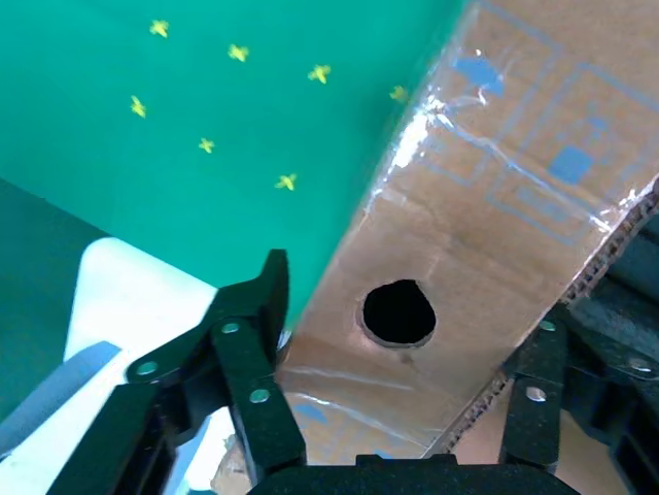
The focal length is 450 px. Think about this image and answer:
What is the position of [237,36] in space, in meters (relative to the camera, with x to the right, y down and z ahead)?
(-0.068, -0.156, 0.338)

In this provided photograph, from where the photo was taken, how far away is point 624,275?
0.33 meters

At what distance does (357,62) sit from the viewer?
329mm

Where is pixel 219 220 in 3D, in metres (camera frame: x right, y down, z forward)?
(-0.098, -0.025, 0.412)

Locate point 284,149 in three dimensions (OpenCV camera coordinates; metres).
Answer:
(-0.036, -0.080, 0.370)

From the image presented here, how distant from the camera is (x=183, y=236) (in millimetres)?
428

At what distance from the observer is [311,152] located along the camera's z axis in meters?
0.37

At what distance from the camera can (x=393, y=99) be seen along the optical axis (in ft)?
1.11

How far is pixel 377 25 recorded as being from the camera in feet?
1.03

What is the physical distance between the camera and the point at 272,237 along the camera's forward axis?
0.41 meters

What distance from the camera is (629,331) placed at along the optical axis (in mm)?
298

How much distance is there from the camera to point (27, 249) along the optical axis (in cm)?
46.5

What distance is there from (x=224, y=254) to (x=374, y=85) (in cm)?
20.4
